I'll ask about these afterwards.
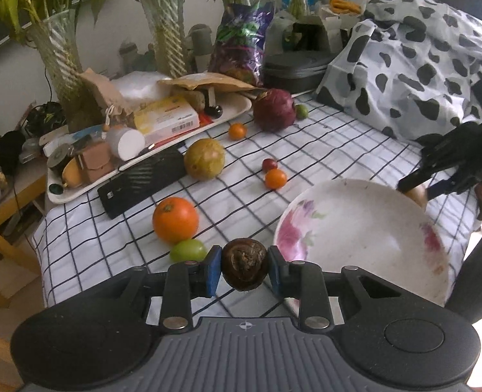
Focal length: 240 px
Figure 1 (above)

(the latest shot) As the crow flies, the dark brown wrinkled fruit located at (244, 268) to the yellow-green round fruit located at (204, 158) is 200 mm.
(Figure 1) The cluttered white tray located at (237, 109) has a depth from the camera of 459 mm.
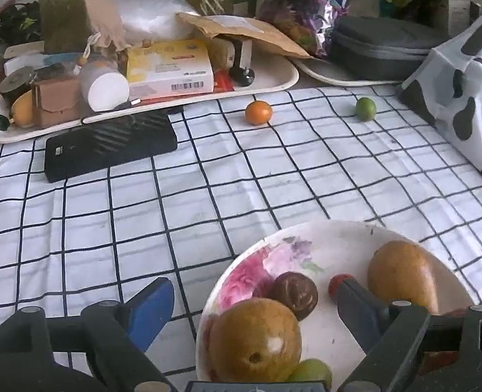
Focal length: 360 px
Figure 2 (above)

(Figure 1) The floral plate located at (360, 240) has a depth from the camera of 245 mm.
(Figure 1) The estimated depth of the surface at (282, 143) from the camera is 383 mm.
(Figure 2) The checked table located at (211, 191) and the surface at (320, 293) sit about 137 mm from each other.
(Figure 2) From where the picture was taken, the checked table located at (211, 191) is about 326 mm away.
